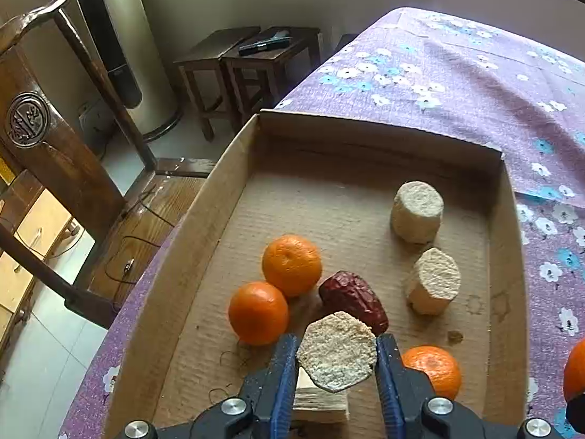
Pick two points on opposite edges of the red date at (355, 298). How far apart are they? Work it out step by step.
Real span ≈ 3.9 cm
Edge pixels: (322, 283), (386, 313)
Span in pixels = √((386 - 322)² + (313 - 283)²) = 71 px
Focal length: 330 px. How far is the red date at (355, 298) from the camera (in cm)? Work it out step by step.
Depth = focal length × real span / span in pixels = 330 × 3.9 / 71 = 18.1 cm
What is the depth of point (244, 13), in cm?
117.9
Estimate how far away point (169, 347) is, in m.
0.178
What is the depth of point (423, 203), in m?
0.205
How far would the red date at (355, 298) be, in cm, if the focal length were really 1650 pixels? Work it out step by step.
Depth = focal length × real span / span in pixels = 1650 × 3.9 / 71 = 90.6 cm
